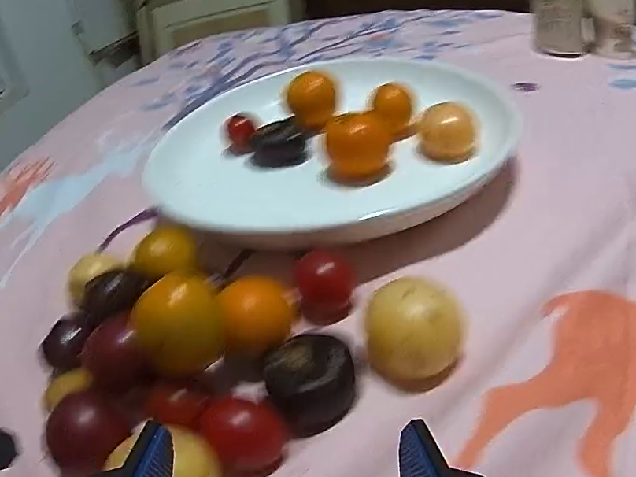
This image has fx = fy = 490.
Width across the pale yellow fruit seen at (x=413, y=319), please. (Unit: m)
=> That'd be about 0.04 meters.
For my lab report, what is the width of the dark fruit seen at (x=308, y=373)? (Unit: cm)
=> That'd be about 3 centimeters.
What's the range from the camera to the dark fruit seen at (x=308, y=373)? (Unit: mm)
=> I'd say 182 millimeters.
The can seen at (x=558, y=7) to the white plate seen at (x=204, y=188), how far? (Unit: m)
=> approx 0.43 meters
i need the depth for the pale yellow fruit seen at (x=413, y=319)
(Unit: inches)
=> About 7 inches from the camera.
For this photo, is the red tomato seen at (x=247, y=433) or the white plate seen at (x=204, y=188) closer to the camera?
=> the red tomato
